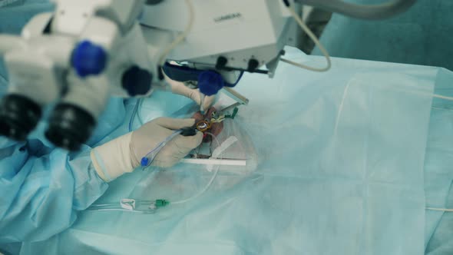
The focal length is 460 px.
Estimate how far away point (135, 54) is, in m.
0.580
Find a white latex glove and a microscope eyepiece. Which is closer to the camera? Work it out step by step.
White latex glove: pixel (142, 145), depth ≈ 86.9 cm
Microscope eyepiece: pixel (70, 127), depth ≈ 49.2 cm
Comparison: 49.2 < 86.9
Closer to the camera: microscope eyepiece
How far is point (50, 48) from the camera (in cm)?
50.4
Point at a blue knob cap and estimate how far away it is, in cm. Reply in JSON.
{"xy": [88, 59], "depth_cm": 48.7}
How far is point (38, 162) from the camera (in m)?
0.890
